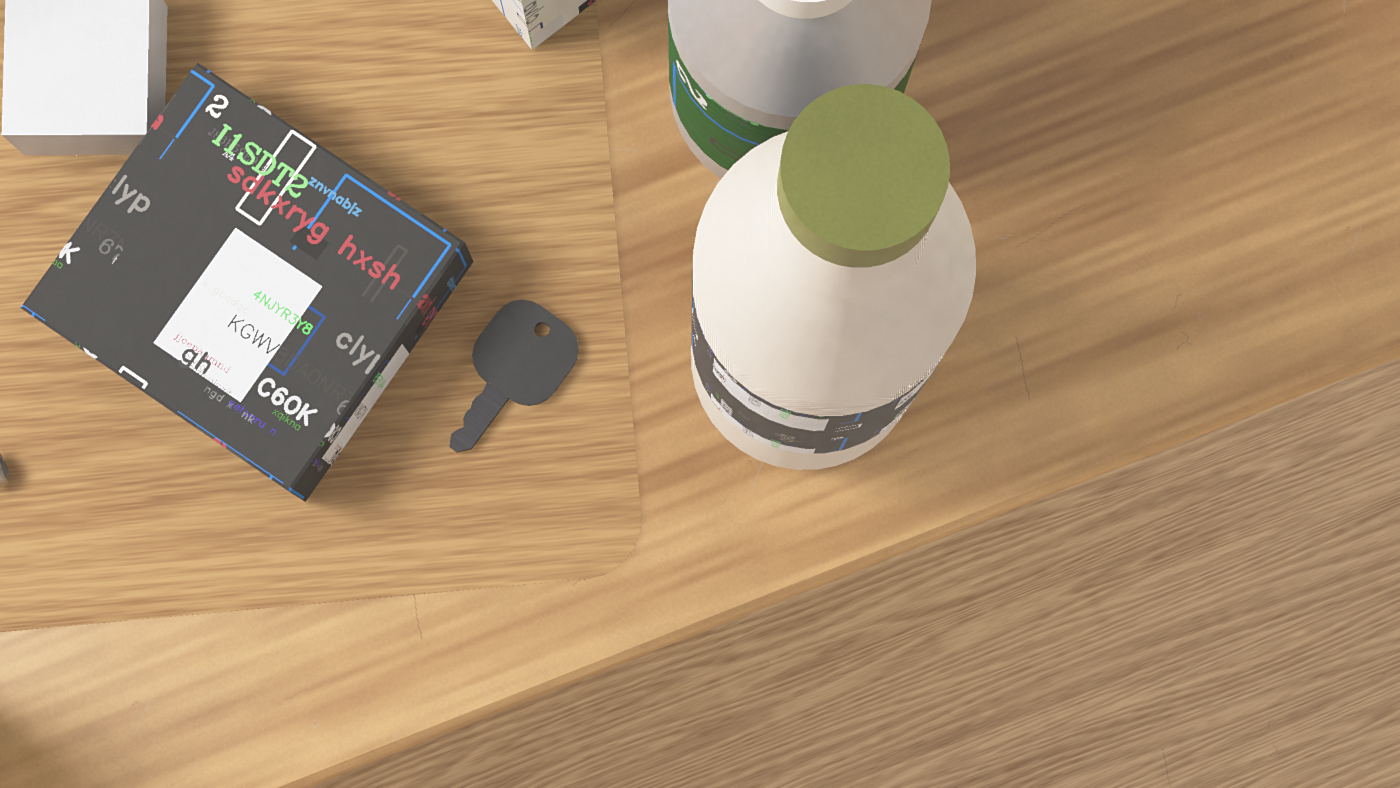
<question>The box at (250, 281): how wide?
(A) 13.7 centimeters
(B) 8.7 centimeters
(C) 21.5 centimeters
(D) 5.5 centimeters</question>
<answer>B</answer>
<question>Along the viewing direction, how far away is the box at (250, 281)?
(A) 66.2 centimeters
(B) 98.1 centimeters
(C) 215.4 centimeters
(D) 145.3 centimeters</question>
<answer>A</answer>
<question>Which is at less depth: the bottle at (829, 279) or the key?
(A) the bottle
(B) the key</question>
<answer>A</answer>
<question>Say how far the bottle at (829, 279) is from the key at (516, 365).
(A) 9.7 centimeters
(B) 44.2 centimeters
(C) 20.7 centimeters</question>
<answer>C</answer>
